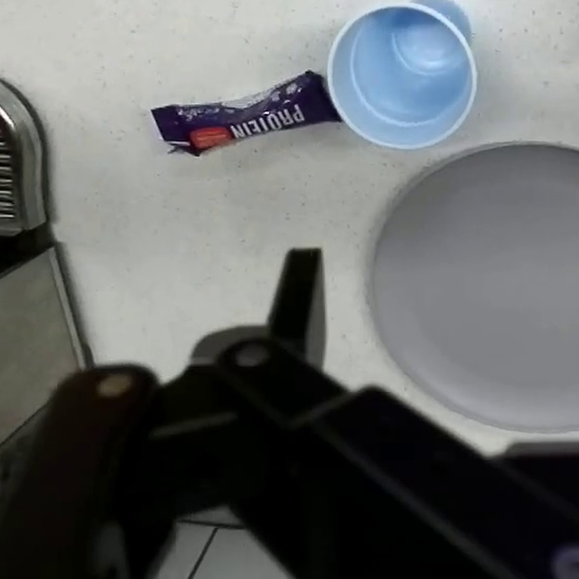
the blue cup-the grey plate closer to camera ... the blue cup
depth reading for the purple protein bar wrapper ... 0.598 m
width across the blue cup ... 0.094 m
